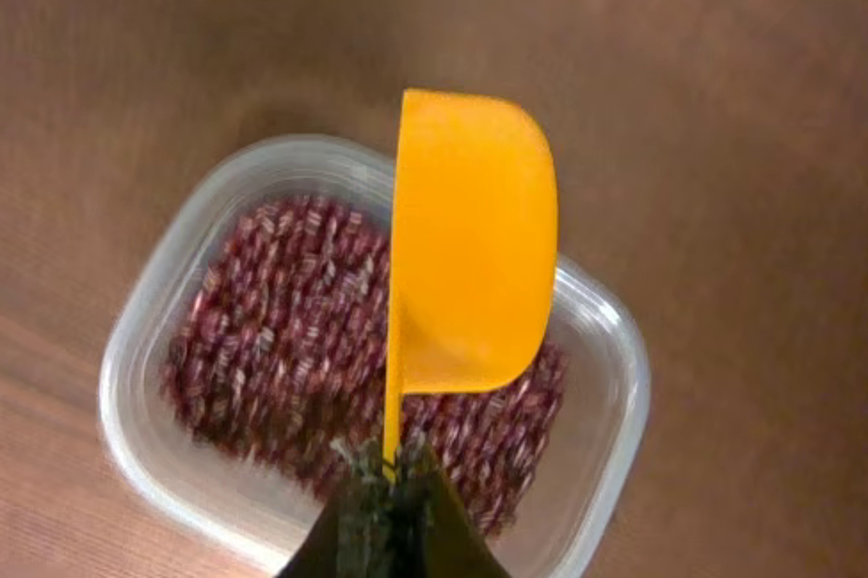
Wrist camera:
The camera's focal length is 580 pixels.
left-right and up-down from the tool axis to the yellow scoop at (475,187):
0.013 m right; 0.040 m up
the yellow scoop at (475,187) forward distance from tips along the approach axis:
0.026 m
